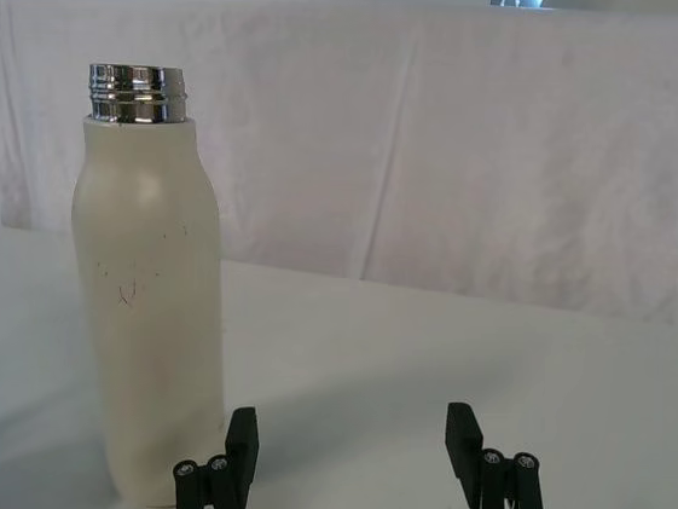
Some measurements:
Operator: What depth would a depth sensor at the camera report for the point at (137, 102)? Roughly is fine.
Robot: I'd say 19 centimetres.
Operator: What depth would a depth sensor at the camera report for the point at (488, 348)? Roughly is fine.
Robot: I'd say 44 centimetres.
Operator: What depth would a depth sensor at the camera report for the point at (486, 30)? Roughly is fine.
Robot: I'd say 50 centimetres.
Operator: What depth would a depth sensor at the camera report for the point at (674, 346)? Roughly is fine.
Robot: I'd say 46 centimetres.
